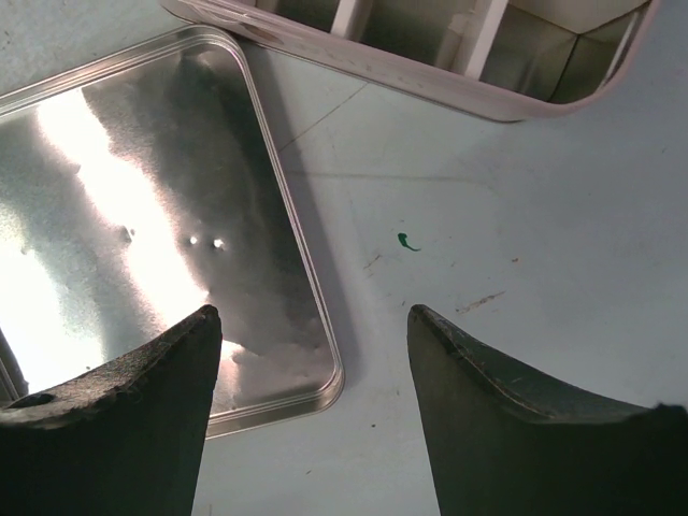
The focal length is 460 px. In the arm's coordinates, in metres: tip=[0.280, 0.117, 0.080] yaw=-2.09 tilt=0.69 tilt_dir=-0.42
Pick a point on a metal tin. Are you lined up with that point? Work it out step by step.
Metal tin: pixel (89, 196)
Spot straight below the gripper: (325, 265)
Error right in the picture ≈ -0.114 m
Error up in the picture ≈ 0.034 m
Picture right, in the arm's axes = (cos(yaw), sin(yaw)) = (cos(-2.09), sin(-2.09)) = (-0.496, -0.868)
Picture up, in the arm's axes = (-sin(yaw), cos(yaw)) = (0.868, -0.496)
Move = error right · picture right + error up · picture up = -0.114 · (-0.496, -0.868) + 0.034 · (0.868, -0.496) = (0.086, 0.082) m
Target = tip + move = (0.280, 0.117) + (0.086, 0.082) = (0.366, 0.199) m
Length of the move = √(0.086² + 0.082²) = 0.119 m
Lined up (within 0.02 m)? 0.119 ≥ 0.02, so no
